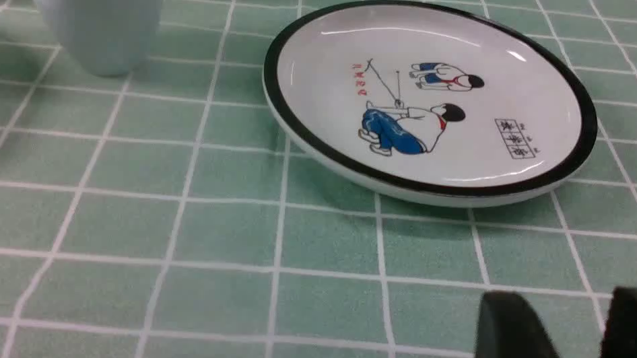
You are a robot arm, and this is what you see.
The point at <184, 256> and the point at <343, 178>: distance in cm? A rough figure will do. Digits only.

9

What's the distance from my viewpoint to the point at <570, 276> in cm? A rough figure will do. Digits only.

28

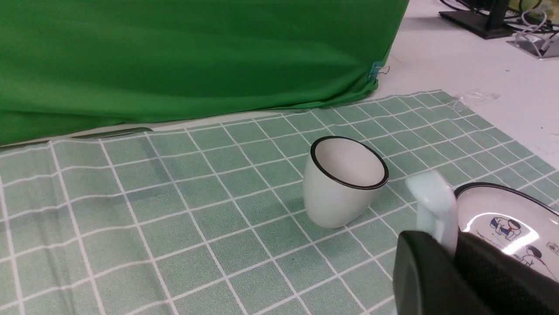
The point at <186, 243> and the point at <411, 137>: distance in cm? A rough figure will do. Digits only.

38

What's the distance from my viewpoint to the point at <186, 243> in cm? A rough figure will do. Digits only.

35

